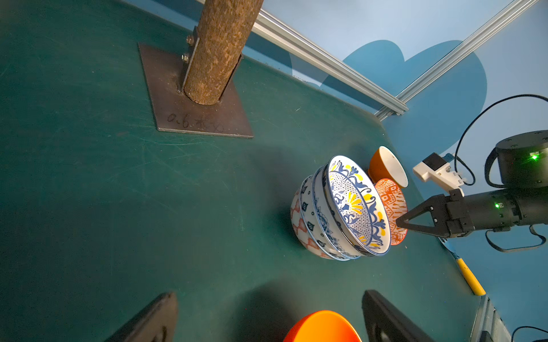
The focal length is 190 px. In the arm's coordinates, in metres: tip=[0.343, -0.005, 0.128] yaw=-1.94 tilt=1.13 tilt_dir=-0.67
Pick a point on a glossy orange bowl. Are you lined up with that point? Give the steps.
Glossy orange bowl: at (324, 327)
Going straight down, the gripper lands at: (203, 303)
Gap right in the picture ≈ 0.114 m
Gap up in the picture ≈ -0.018 m
Picture right, in the arm's axes = (cos(yaw), sin(yaw)) = (cos(-1.94), sin(-1.94)) = (-0.361, -0.933)
Picture up, in the arm's axes = (-sin(yaw), cos(yaw)) = (0.933, -0.361)
Move = gap right · picture right + gap up · picture up = 0.114 · (-0.361, -0.933) + (-0.018) · (0.933, -0.361) = (-0.058, -0.100) m
Goal = tip + move = (0.343, -0.005) + (-0.058, -0.100) = (0.285, -0.105) m
Distance to move = √((-0.058)² + (-0.100)²) = 0.116 m
Lined up (within 0.02 m)? 0.116 ≥ 0.02, so no
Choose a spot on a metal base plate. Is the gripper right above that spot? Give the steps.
Metal base plate: at (181, 116)
Going straight down, the gripper lands at: (203, 303)
Gap right in the picture ≈ -0.067 m
Gap up in the picture ≈ 0.193 m
Picture right, in the arm's axes = (cos(yaw), sin(yaw)) = (cos(-1.94), sin(-1.94)) = (-0.361, -0.933)
Picture up, in the arm's axes = (-sin(yaw), cos(yaw)) = (0.933, -0.361)
Move = gap right · picture right + gap up · picture up = -0.067 · (-0.361, -0.933) + 0.193 · (0.933, -0.361) = (0.204, -0.007) m
Goal = tip + move = (0.343, -0.005) + (0.204, -0.007) = (0.547, -0.012) m
Distance to move = √(0.204² + (-0.007)²) = 0.204 m
Lined up (within 0.02 m)? 0.204 ≥ 0.02, so no
